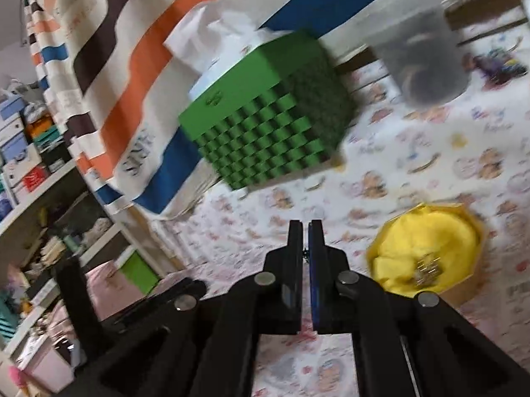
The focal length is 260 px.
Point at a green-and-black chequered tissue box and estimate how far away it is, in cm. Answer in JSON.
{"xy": [276, 116], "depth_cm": 25.1}
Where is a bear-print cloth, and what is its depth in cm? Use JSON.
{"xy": [524, 179], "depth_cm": 19.3}
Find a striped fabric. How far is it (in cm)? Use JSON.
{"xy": [108, 82], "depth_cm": 35.0}
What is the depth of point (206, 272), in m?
0.483
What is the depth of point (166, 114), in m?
0.364
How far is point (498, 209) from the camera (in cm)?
22.5
